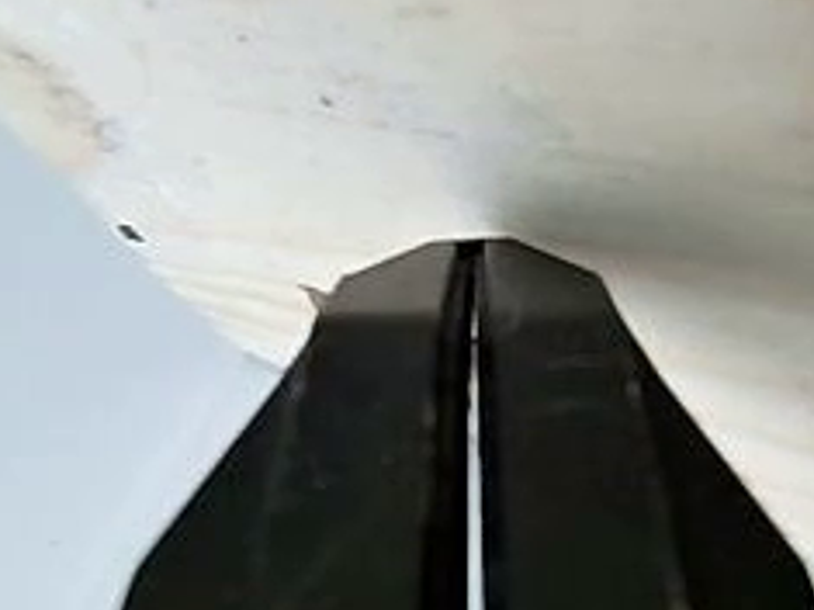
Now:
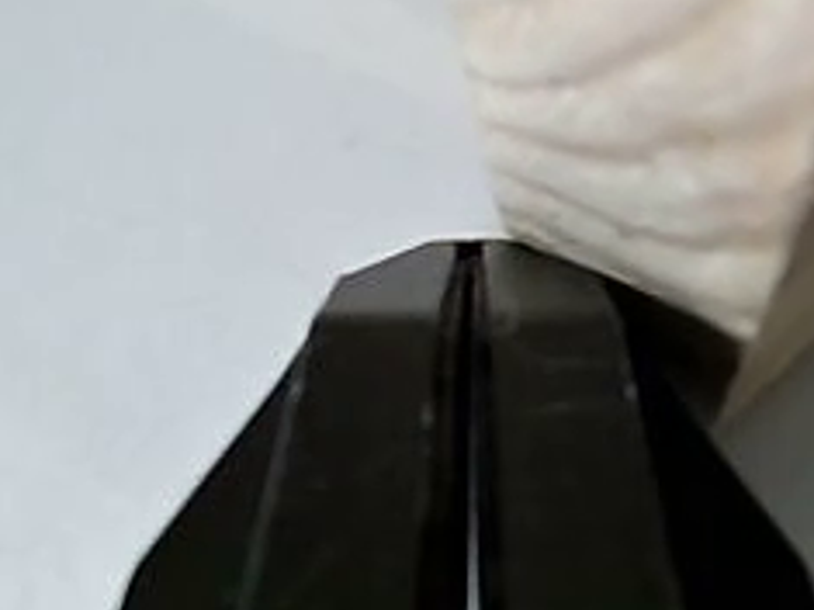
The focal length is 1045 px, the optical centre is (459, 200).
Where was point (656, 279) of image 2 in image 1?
moved
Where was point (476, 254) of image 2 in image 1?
on the gripper
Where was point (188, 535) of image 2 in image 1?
on the gripper
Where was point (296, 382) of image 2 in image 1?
on the gripper
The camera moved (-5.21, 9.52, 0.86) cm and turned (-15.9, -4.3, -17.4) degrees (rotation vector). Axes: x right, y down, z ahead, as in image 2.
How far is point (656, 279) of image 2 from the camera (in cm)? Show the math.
Same point in image 1: it moved, so can't triangulate
Depth ≈ 7.9 cm
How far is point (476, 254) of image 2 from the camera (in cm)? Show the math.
Same point in image 1: it moves with the camera, so can't triangulate
Depth ≈ 8.7 cm
